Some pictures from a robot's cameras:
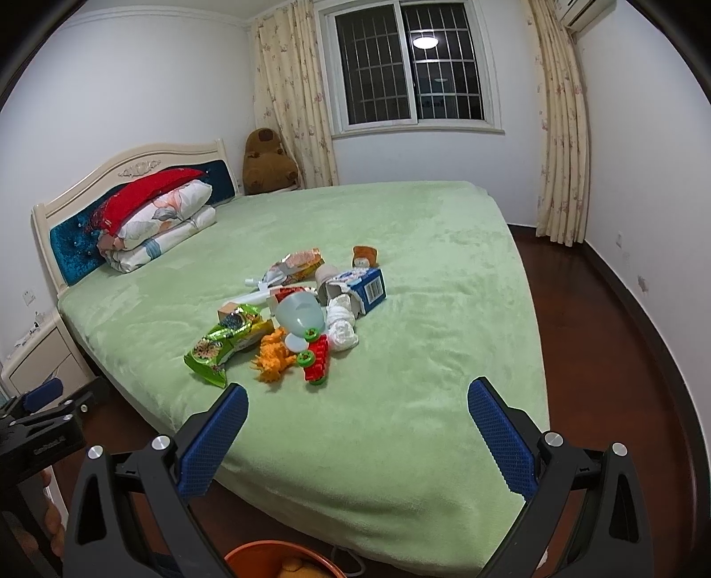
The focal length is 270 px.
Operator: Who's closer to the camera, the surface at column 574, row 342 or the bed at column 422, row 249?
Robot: bed at column 422, row 249
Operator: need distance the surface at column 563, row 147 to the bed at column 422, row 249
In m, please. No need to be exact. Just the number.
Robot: 1.99
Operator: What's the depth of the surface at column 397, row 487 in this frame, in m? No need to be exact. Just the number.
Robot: 0.19
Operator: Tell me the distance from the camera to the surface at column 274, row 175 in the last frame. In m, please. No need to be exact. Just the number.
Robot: 2.23
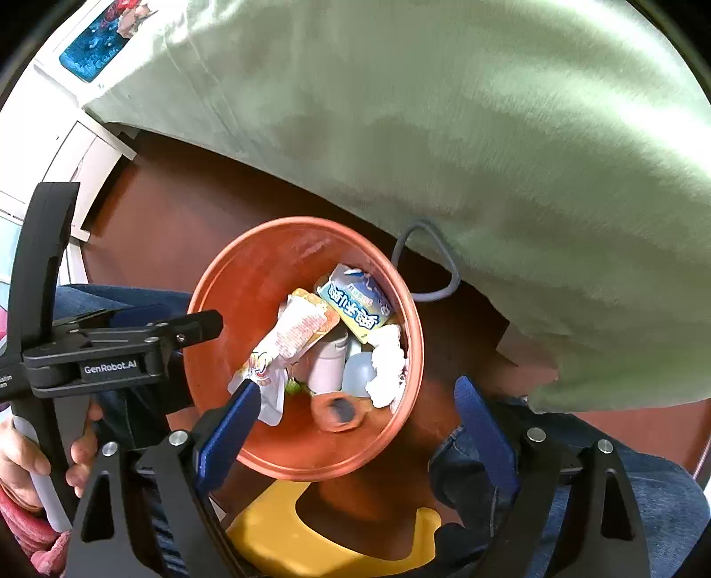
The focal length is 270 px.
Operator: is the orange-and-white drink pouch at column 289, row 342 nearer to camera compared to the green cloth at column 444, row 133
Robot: No.
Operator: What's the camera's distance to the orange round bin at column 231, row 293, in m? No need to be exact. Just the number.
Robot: 0.29
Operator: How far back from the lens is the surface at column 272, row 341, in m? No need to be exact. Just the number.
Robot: 0.25
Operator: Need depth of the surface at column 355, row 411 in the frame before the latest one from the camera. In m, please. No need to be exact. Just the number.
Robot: 0.26
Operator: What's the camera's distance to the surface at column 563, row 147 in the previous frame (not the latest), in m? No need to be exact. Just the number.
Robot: 1.37
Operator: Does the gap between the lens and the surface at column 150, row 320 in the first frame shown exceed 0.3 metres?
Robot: Yes.
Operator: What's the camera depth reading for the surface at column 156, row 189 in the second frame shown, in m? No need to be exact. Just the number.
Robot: 0.76
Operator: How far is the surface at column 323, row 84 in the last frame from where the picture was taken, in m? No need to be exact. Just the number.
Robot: 0.11
